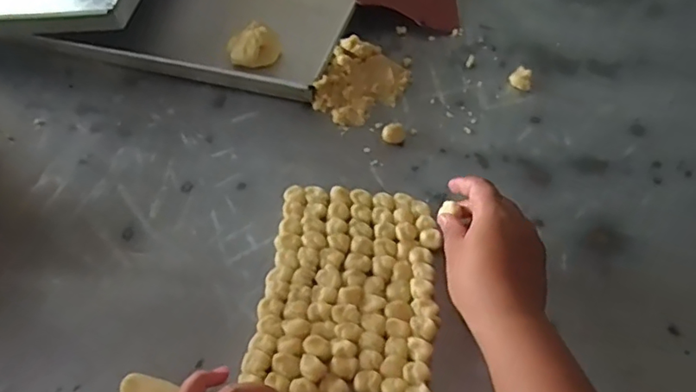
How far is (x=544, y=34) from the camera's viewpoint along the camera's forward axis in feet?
2.229

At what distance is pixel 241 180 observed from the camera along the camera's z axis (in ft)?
1.863

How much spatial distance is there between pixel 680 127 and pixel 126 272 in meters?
0.580

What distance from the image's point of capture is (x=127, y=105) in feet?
2.098

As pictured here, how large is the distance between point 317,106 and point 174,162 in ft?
0.543

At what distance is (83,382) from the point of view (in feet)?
1.463

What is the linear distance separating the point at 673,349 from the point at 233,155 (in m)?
0.440

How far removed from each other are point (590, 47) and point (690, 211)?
0.782 feet

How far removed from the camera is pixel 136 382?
424 mm

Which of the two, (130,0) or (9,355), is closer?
(9,355)

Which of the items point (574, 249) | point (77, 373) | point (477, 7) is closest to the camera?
point (77, 373)

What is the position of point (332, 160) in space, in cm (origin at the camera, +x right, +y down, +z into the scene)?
(-1.6, -3.7, 57.9)

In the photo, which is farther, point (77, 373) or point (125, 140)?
point (125, 140)

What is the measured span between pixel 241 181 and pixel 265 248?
0.289ft

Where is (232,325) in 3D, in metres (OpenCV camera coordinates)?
(-0.097, 0.109, 0.467)

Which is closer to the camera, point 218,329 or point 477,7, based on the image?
point 218,329

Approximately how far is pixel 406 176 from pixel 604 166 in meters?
0.201

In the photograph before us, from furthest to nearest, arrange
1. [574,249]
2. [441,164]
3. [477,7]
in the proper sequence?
[477,7] > [441,164] > [574,249]

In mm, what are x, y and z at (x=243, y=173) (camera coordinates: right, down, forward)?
(-107, -24, 574)

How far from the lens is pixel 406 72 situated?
2.110ft

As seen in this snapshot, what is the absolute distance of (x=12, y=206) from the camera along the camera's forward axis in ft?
1.823

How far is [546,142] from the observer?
0.586 m

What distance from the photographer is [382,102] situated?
0.626 meters
